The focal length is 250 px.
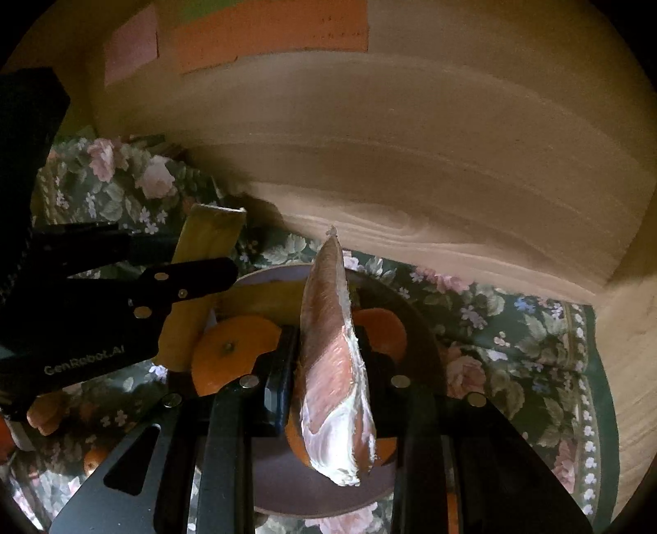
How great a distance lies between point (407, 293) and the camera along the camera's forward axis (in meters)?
0.222

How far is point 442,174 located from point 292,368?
18.5cm

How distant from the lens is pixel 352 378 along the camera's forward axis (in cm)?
7.1

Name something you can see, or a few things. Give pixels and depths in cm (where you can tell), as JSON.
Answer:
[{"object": "small orange", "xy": [95, 456]}, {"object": "pink peeled grapefruit wedge", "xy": [332, 369], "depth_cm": 7.8}, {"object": "floral cloth", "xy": [513, 336], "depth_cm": 17.8}, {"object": "dark plate", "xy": [406, 311], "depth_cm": 18.9}]

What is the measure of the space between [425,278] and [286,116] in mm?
200

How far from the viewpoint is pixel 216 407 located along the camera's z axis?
0.199 feet

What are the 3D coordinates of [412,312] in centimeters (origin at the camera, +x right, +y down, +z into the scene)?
(7.0, 3.1, 18.8)

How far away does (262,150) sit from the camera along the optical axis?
0.225 metres

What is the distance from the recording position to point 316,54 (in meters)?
0.145

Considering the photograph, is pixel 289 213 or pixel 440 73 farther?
pixel 289 213

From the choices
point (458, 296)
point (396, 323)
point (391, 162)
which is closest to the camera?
point (396, 323)

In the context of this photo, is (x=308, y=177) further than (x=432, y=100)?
Yes

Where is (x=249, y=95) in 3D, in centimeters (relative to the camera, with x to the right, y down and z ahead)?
(-6.7, -16.3, 18.6)

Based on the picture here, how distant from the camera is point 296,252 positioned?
24.7cm

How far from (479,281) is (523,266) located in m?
0.053

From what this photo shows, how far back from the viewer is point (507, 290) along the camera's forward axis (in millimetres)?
217

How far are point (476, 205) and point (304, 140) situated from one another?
16.2 centimetres

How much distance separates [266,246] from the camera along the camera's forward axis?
257 mm
